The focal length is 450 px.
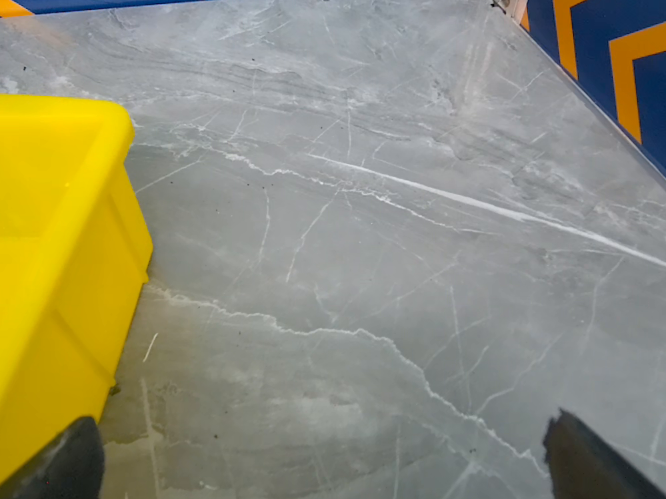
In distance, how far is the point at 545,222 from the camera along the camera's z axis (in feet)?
0.762

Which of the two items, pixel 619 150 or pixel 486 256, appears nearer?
pixel 486 256

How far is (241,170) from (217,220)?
0.116 feet

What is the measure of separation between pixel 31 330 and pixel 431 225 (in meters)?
0.173

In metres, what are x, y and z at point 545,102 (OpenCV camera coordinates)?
(0.141, -0.092, 0.291)

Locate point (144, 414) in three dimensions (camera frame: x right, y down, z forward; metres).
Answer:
(-0.071, 0.056, 0.175)

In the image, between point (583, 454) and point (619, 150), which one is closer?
point (583, 454)

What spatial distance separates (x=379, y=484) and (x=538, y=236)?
13.4 centimetres

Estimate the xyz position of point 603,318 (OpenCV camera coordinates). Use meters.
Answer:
(0.118, 0.027, 0.202)

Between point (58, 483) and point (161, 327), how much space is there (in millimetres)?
111

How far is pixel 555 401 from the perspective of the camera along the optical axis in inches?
7.18

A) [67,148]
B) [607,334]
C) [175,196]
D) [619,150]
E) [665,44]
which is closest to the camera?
[67,148]

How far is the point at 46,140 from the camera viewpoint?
165 millimetres

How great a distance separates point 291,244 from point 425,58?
18.4 centimetres

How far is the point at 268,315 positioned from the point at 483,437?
94 millimetres

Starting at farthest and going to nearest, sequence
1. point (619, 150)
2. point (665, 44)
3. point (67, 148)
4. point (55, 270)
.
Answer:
point (665, 44) > point (619, 150) > point (67, 148) > point (55, 270)

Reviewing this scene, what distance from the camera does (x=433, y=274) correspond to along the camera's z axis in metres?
0.213

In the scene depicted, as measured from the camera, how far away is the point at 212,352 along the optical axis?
189mm

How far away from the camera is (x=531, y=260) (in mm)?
218

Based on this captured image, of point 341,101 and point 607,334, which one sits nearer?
point 607,334

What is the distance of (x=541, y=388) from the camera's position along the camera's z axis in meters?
0.185

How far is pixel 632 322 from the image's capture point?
0.662ft

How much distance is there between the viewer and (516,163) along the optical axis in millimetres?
257
